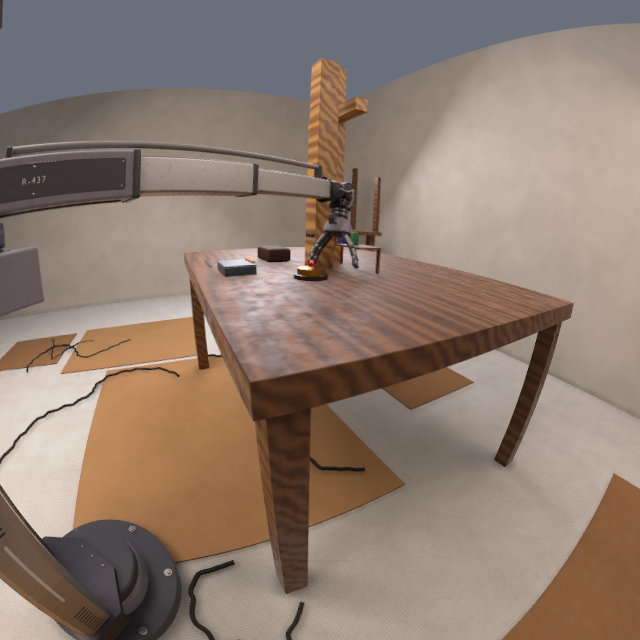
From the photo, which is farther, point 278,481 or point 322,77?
point 322,77

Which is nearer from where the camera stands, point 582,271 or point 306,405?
point 306,405

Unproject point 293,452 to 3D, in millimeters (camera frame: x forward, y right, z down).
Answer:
(448, -42, 208)

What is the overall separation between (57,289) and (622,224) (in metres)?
5.604

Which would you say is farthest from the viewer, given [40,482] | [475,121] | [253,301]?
[475,121]

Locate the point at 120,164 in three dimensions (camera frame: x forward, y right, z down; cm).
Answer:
(41.6, -35.6, -27.8)

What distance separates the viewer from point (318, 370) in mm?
389

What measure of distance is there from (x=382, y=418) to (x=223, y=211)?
3318mm

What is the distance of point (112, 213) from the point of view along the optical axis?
118.61 inches

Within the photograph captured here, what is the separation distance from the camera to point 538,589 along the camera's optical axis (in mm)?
510

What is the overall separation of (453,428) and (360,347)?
48.46 inches

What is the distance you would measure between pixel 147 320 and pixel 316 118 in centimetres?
261.4

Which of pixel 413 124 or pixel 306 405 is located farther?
pixel 413 124

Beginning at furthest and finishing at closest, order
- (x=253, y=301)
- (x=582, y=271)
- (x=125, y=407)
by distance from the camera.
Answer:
(x=582, y=271)
(x=125, y=407)
(x=253, y=301)

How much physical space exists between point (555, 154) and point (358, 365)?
2.397m

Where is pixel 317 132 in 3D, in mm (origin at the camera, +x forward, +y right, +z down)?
(983, -9, -691)

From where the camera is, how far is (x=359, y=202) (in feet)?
12.674

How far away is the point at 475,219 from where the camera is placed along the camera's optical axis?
2.361 m

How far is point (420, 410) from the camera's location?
155.6 cm

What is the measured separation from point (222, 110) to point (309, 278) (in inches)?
145.47

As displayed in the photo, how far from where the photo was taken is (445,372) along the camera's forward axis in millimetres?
1960

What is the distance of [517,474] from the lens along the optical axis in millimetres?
1031

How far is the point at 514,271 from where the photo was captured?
2.102m
